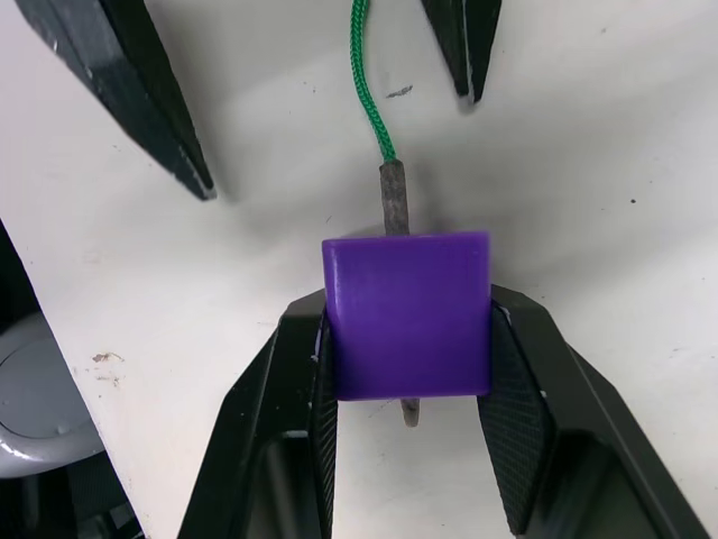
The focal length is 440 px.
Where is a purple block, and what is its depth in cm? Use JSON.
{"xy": [407, 297], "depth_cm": 7.5}
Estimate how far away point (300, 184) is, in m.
0.100
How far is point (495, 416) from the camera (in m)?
0.078
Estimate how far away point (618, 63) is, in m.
0.095
